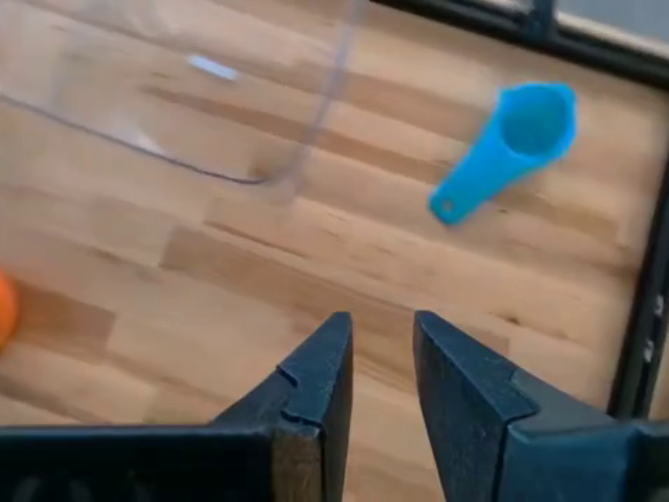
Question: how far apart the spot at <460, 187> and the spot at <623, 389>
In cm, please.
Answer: Approximately 20.3 centimetres.

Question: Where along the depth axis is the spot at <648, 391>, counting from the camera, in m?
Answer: Approximately 0.343 metres.

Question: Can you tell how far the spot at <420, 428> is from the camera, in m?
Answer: Approximately 0.353 metres.

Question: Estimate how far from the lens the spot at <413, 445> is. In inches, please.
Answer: Approximately 13.8 inches.

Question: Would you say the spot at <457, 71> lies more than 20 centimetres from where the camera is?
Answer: Yes.

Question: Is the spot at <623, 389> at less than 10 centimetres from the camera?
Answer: No.

